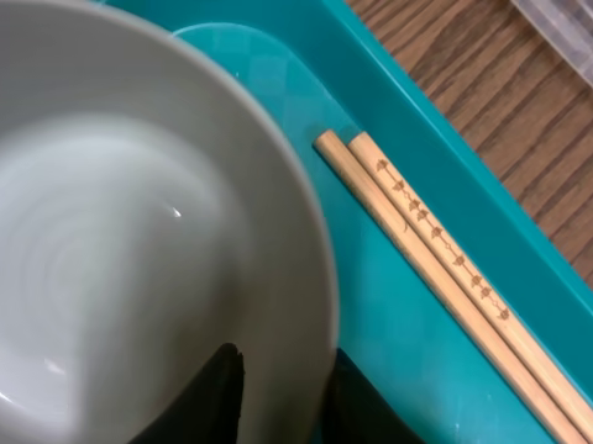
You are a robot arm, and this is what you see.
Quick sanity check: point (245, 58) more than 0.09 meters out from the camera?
yep

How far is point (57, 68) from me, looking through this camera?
0.091 meters

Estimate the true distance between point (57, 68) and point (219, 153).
0.043 meters

